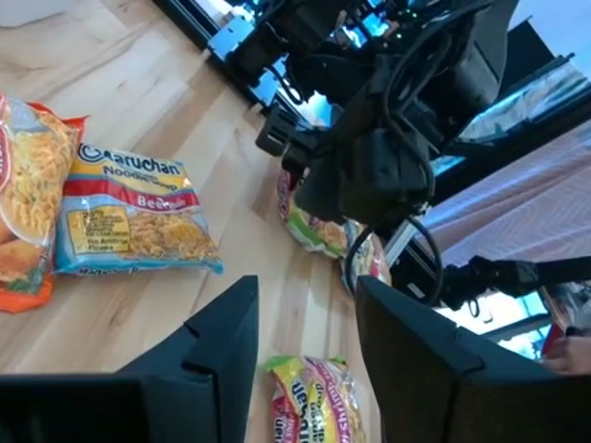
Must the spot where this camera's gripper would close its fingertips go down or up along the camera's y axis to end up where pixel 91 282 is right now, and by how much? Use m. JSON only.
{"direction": "down", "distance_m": 0.024}

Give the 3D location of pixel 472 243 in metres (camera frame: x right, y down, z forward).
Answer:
(1.240, 0.153, 2.879)

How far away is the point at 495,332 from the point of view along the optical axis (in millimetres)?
3670

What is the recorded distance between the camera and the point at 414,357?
7.3cm

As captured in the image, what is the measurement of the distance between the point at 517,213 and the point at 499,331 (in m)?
1.409

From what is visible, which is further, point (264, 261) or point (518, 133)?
point (518, 133)

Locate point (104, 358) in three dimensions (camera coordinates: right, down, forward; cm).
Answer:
(-12.9, 9.3, 25.9)

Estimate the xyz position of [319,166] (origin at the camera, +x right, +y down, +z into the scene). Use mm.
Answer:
(24, -56, 411)

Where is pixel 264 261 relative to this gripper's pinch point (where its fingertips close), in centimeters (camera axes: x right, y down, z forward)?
(-4.0, 2.5, 34.2)

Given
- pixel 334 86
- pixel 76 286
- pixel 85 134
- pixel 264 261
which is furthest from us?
pixel 334 86

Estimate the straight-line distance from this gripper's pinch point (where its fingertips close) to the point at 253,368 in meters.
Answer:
0.026

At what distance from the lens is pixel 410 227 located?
27.72 inches

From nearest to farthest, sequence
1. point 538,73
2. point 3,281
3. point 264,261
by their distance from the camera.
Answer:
1. point 3,281
2. point 264,261
3. point 538,73

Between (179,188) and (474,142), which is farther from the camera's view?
(474,142)

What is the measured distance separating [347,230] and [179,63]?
1.054ft

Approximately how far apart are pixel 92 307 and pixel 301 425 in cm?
18.8

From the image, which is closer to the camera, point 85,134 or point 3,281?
point 3,281

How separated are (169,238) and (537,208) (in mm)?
2928

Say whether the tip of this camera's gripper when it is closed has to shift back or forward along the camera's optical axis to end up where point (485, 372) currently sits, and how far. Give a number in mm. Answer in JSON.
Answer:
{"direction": "back", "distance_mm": 50}

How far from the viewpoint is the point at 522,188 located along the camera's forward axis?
289.9 cm

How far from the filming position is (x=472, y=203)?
314.5cm

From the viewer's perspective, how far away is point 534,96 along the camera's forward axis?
3.927m

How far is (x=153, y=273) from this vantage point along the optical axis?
325 mm

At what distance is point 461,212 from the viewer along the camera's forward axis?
3163mm

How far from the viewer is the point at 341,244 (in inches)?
21.13

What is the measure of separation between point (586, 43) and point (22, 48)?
5350mm

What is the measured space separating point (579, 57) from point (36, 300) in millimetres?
5283
